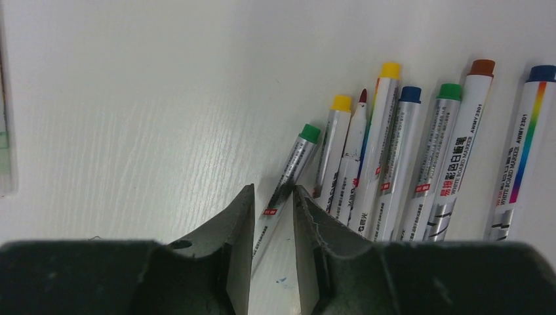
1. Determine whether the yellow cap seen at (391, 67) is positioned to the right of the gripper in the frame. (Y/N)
Y
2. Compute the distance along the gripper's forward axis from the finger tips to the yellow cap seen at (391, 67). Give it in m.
0.042 m from the fingertips.
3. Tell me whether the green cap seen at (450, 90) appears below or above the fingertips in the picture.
In the picture, the green cap seen at (450, 90) is above the fingertips.
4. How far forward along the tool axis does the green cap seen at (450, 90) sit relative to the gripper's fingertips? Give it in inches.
Looks like 1.2 in.
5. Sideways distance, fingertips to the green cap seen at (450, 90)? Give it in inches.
3.4 in right or so.
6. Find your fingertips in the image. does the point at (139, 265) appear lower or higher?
The point at (139, 265) is lower in the image.
